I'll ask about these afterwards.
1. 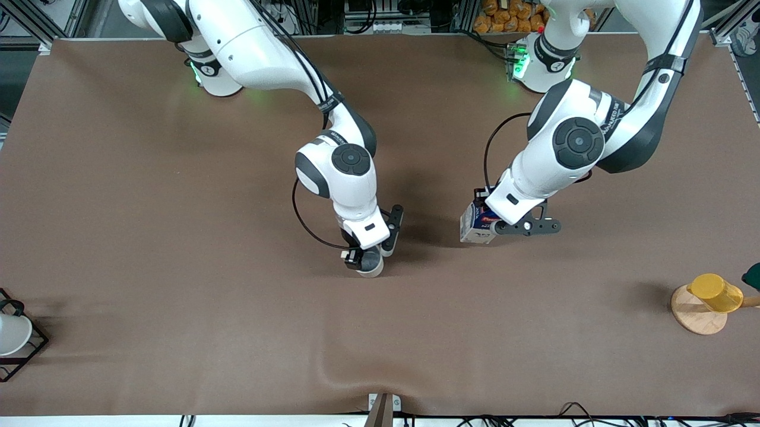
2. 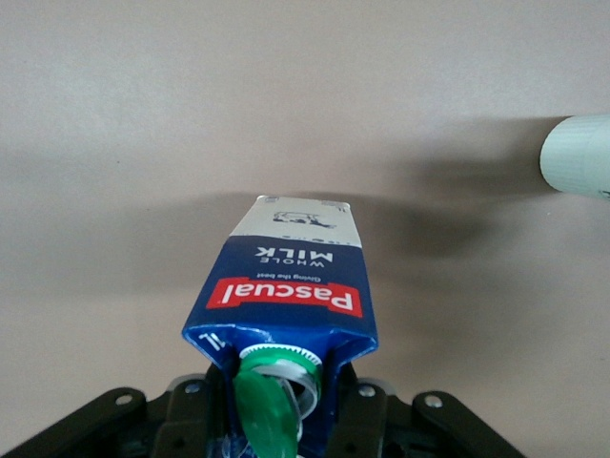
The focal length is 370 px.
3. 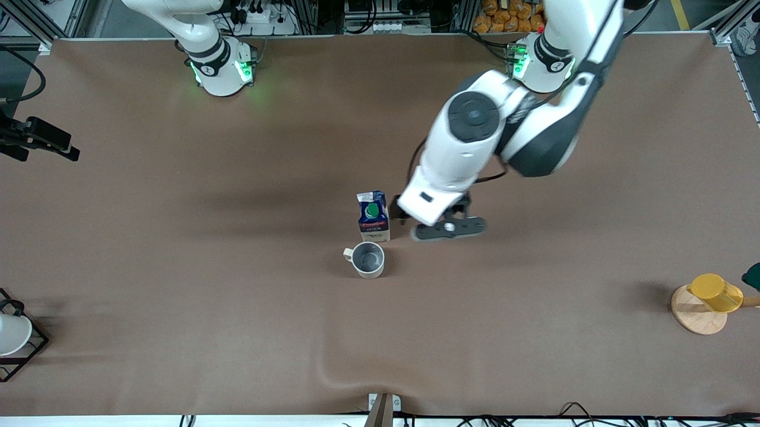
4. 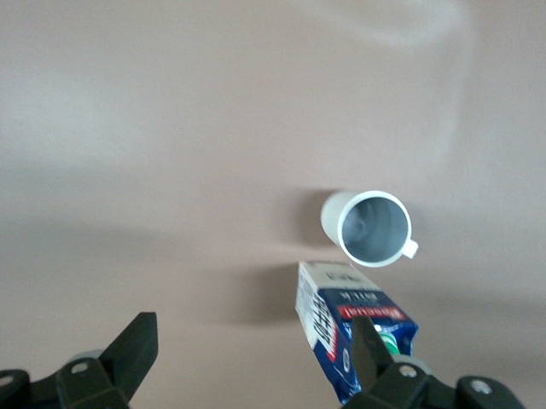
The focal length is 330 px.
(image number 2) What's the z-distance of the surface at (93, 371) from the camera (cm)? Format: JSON {"result_cm": 42.0}
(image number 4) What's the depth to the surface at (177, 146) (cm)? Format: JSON {"result_cm": 42.1}
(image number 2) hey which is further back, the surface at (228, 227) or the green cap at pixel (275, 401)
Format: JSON {"result": "surface at (228, 227)"}
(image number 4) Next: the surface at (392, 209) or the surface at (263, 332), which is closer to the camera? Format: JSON {"result": "surface at (392, 209)"}
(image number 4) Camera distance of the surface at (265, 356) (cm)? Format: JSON {"result_cm": 46.6}
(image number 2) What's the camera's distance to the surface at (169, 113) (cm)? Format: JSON {"result_cm": 34.8}
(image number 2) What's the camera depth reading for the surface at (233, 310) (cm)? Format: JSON {"result_cm": 12.8}
